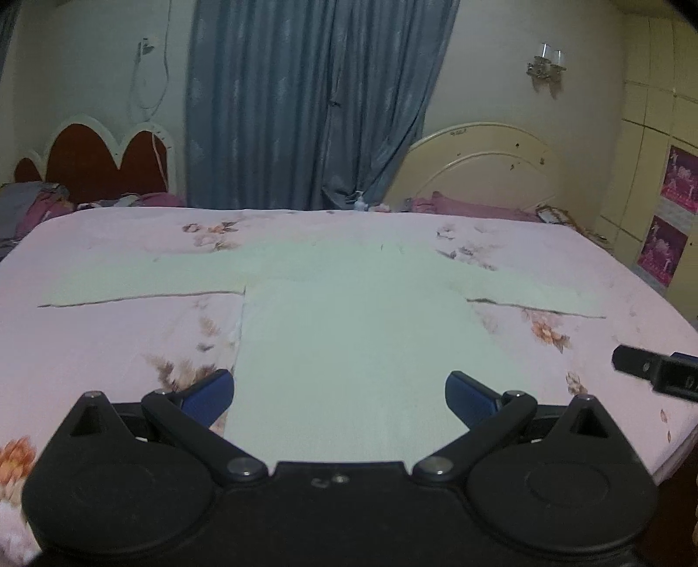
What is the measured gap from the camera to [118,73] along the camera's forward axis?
1.205 metres

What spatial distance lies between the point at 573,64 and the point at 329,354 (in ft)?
8.952

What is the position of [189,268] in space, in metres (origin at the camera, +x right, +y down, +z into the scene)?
(-0.276, -0.047, 0.534)

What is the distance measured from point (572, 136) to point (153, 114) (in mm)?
2879

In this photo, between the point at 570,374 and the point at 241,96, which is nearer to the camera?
the point at 570,374

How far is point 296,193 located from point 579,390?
1713mm

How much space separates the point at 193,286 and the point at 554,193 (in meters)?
2.555

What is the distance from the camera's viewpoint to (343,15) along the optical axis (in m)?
1.255

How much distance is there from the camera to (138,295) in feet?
1.472

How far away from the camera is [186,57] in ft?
4.210

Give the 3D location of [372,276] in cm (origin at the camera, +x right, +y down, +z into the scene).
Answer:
(5.1, -3.2, 57.8)

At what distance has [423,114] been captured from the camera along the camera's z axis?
167.1cm

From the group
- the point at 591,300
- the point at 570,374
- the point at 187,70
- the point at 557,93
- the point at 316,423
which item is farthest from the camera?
the point at 557,93

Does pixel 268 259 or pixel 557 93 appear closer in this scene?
pixel 268 259

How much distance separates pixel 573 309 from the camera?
1.800 feet

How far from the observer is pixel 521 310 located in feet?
1.755

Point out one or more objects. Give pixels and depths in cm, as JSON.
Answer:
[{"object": "bed sheet", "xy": [109, 340], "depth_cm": 36.1}, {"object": "pale green knit sweater", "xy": [349, 340], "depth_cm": 42.9}, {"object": "blue curtain", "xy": [305, 109], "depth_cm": 153.6}]

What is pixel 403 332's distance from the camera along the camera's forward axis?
456mm
